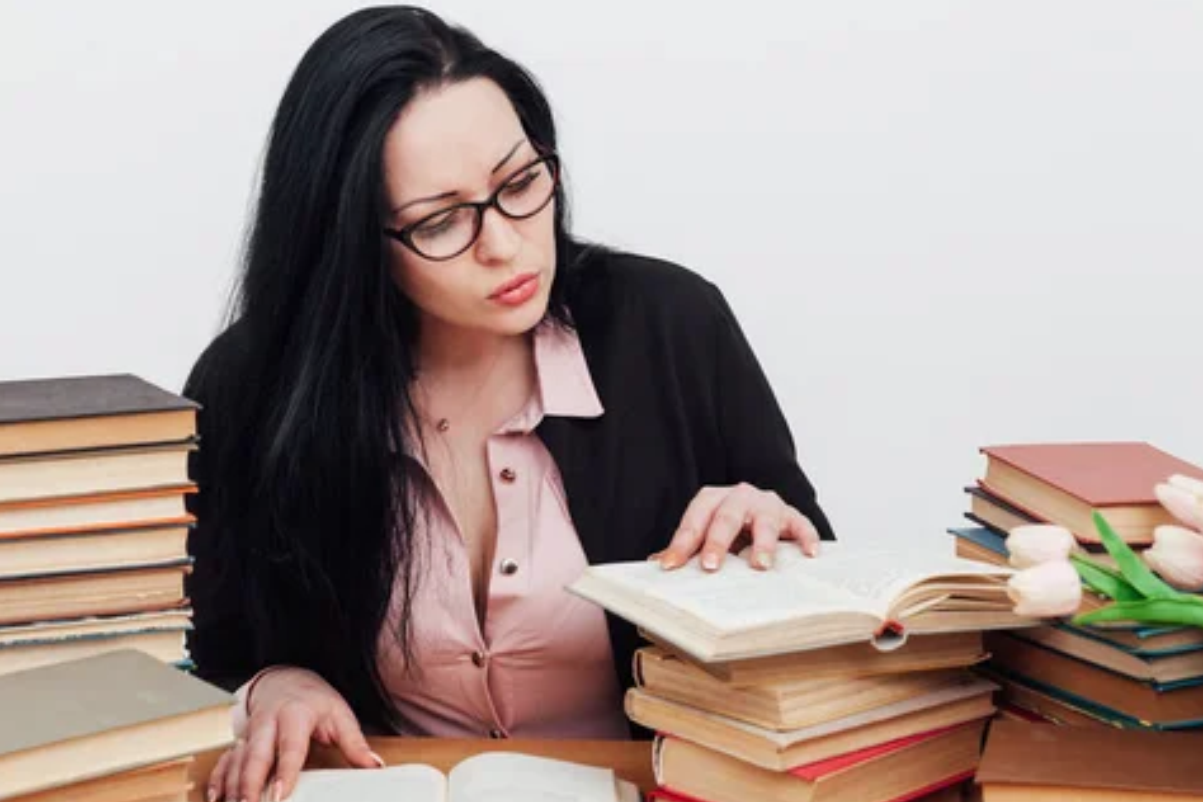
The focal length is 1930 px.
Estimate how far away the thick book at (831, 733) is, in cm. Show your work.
Opposite edges: (633, 722), (994, 712)
Actual size: about 29.3 cm
Size in pixels = sqrt((994 - 633)^2 + (722 - 712)^2) = 361 px
Depth = focal length * actual size / size in pixels = 1930 * 29.3 / 361 = 156.6 cm
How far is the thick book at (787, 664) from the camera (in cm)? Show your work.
Opposite edges: (635, 660), (984, 656)
Actual size: about 28.2 cm
Size in pixels = sqrt((984 - 635)^2 + (660 - 656)^2) = 349 px
Depth = focal length * actual size / size in pixels = 1930 * 28.2 / 349 = 155.9 cm
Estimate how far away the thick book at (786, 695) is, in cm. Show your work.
Opposite edges: (636, 654), (978, 676)
Actual size: about 27.7 cm
Size in pixels = sqrt((978 - 636)^2 + (676 - 654)^2) = 343 px
Depth = focal length * actual size / size in pixels = 1930 * 27.7 / 343 = 155.9 cm
